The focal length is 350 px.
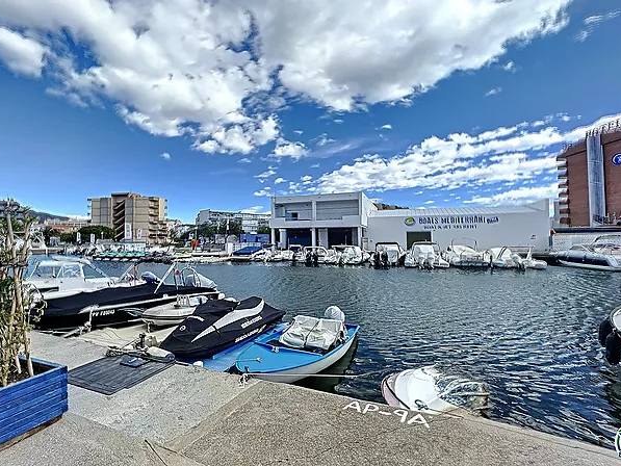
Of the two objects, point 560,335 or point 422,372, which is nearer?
point 422,372

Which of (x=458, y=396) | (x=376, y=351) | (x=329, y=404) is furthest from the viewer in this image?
(x=376, y=351)

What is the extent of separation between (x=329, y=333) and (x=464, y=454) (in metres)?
6.13

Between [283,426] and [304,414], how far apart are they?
368 millimetres

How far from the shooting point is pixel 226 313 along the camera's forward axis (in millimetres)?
10053

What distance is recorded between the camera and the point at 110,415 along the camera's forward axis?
4328 mm

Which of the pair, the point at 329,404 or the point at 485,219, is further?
the point at 485,219

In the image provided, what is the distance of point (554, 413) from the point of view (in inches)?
303

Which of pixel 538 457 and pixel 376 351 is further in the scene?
pixel 376 351

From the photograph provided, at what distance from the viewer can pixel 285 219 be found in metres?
71.6

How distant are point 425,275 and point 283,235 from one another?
1569 inches

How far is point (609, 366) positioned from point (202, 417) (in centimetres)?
1124

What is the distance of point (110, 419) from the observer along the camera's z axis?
424 cm

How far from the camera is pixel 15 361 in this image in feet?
11.9

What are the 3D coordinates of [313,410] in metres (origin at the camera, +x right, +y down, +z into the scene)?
(0.03, 2.21, 4.40)

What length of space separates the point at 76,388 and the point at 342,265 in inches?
1805

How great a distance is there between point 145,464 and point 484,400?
606cm

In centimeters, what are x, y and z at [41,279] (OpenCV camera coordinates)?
(-1153, 199, 1466)

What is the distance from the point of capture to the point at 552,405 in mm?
8063

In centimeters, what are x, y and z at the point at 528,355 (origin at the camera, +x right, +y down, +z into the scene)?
(677, 381, 1123)

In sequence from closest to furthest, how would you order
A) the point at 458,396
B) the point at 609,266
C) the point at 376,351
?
the point at 458,396 → the point at 376,351 → the point at 609,266

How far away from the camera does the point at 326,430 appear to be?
155 inches

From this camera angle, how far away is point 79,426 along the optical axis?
151 inches
